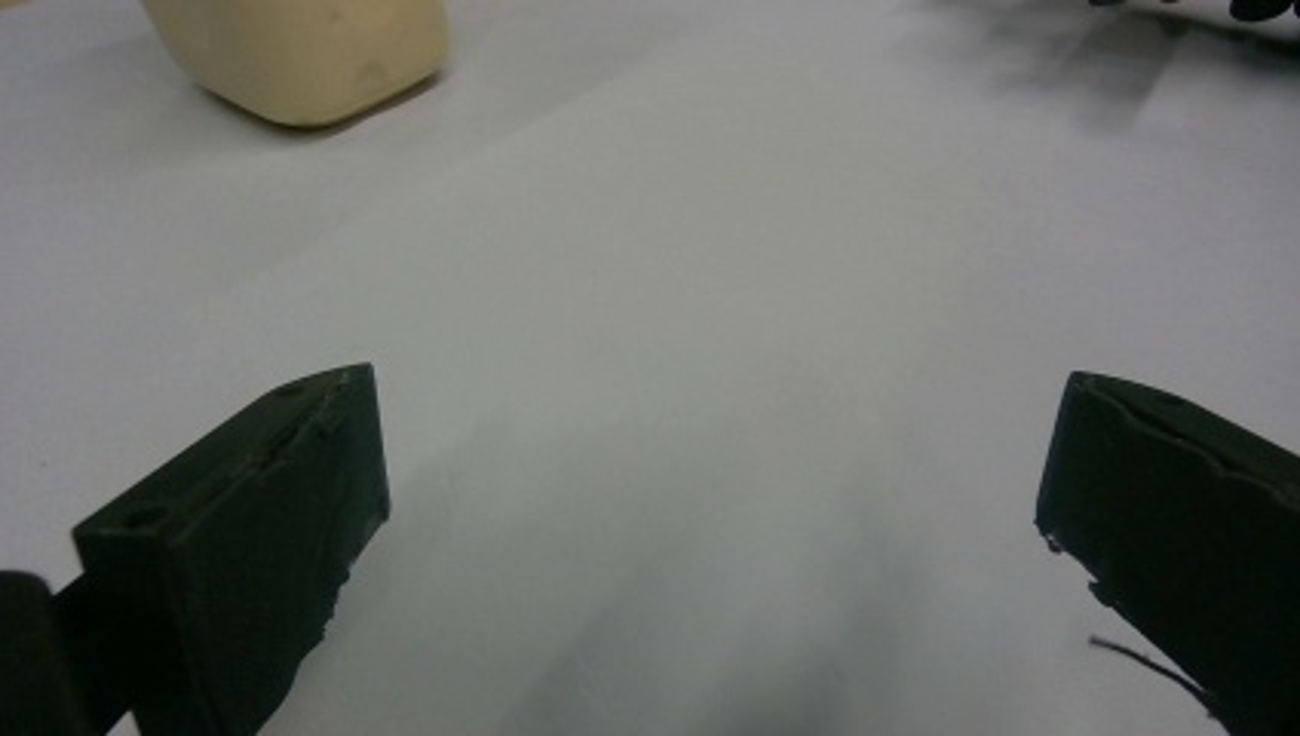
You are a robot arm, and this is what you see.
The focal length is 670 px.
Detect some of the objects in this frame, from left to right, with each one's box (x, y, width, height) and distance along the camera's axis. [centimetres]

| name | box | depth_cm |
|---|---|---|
| black object | [0, 365, 389, 371] | 6.9 |
| beige plastic container | [144, 0, 304, 126] | 21.5 |
| black object | [1036, 374, 264, 362] | 8.0 |

